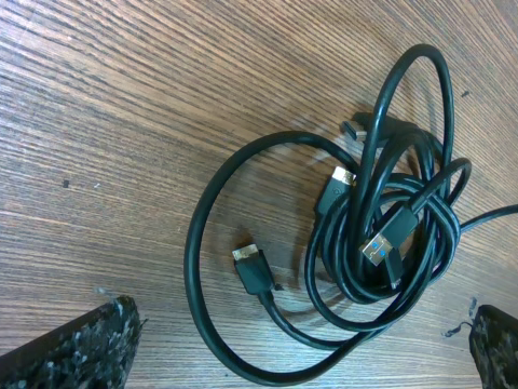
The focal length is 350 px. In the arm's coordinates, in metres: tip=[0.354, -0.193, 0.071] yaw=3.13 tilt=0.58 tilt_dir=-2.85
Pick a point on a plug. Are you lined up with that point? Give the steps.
Plug: at (253, 269)
Where the gripper would land: (212, 222)
Offset right in the image ≈ 0.014 m
Offset up in the image ≈ -0.024 m
Image right, in the arm's axes = (cos(yaw), sin(yaw)) = (cos(3.13), sin(3.13)) = (-1.000, 0.012)
Image up, in the arm's axes = (-sin(yaw), cos(yaw)) = (-0.012, -1.000)
Move = offset right × image right + offset up × image up = 0.014 × (-1.000, 0.012) + (-0.024) × (-0.012, -1.000) = (-0.014, 0.024) m
Goal = tip + move = (0.354, -0.193) + (-0.014, 0.024) = (0.340, -0.169) m
Length of the move = √((-0.014)² + 0.024²) = 0.028 m
Lined up (within 0.02 m)? 0.028 ≥ 0.02, so no
